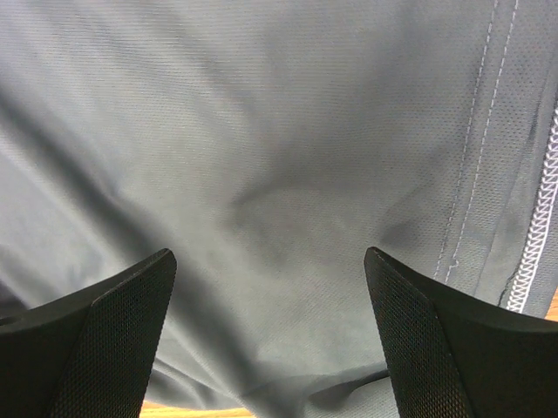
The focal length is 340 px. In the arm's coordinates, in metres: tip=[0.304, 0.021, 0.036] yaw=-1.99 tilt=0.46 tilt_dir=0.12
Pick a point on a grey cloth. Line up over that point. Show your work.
Grey cloth: pixel (264, 138)
Spot straight below the gripper: (280, 228)
Error right in the image ≈ -0.007 m
Error up in the image ≈ 0.045 m
Image right, in the arm's axes = (cos(yaw), sin(yaw)) = (cos(-1.99), sin(-1.99)) = (-0.407, -0.913)
Image up, in the arm's axes = (-sin(yaw), cos(yaw)) = (0.913, -0.407)
Move = error right × image right + error up × image up = -0.007 × (-0.407, -0.913) + 0.045 × (0.913, -0.407) = (0.044, -0.012) m
Goal = tip + move = (0.304, 0.021) + (0.044, -0.012) = (0.348, 0.009) m
Length of the move = √(0.044² + (-0.012)²) = 0.046 m
Lined up to begin with (within 0.02 m)? 0.046 ≥ 0.02, so no
